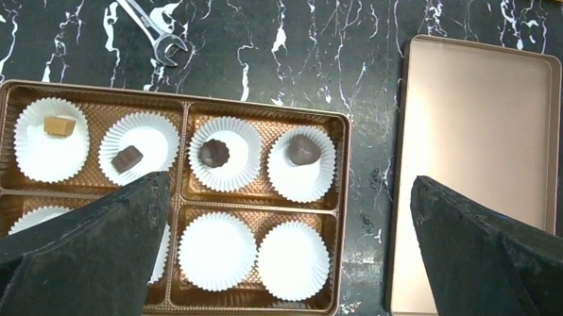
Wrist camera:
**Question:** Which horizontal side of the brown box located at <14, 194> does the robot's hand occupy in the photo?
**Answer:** Right

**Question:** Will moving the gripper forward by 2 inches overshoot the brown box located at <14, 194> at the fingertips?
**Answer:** No

